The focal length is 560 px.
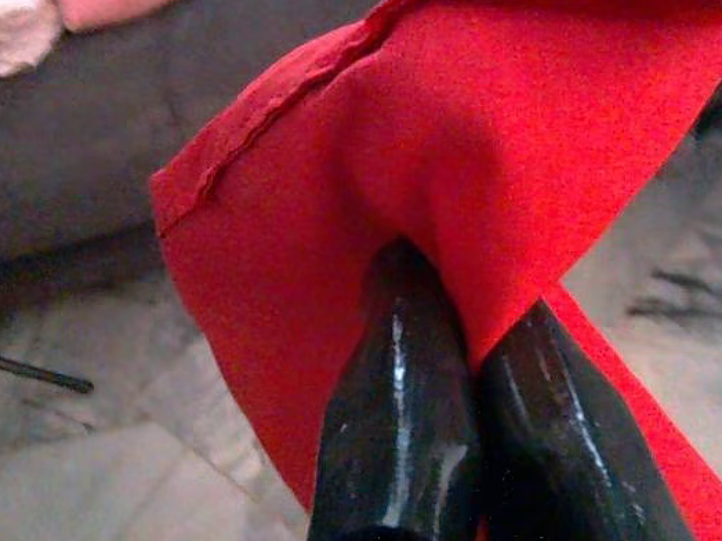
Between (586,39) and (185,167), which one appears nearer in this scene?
(586,39)

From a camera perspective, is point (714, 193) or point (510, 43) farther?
point (714, 193)

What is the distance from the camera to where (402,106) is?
2.92 inches

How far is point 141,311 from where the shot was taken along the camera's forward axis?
1.01m

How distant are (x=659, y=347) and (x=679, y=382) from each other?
0.06 meters

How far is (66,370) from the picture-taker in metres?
0.97

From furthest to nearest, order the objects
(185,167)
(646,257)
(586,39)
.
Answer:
(646,257)
(185,167)
(586,39)

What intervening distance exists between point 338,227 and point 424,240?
0.02 meters

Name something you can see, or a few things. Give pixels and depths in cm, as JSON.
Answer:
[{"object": "red fabric", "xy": [481, 166], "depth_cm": 6.3}]

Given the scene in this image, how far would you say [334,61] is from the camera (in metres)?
0.09

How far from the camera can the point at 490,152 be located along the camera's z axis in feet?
0.20

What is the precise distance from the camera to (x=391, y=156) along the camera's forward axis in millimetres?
78

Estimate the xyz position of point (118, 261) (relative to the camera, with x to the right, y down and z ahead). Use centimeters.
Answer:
(-40.5, -1.6, 92.6)

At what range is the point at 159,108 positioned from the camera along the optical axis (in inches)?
29.76

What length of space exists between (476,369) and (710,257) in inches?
35.20

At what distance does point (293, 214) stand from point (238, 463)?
76.8 cm

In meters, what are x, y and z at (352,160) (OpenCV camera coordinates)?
(-0.001, -0.017, 0.086)

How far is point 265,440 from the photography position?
0.412 feet
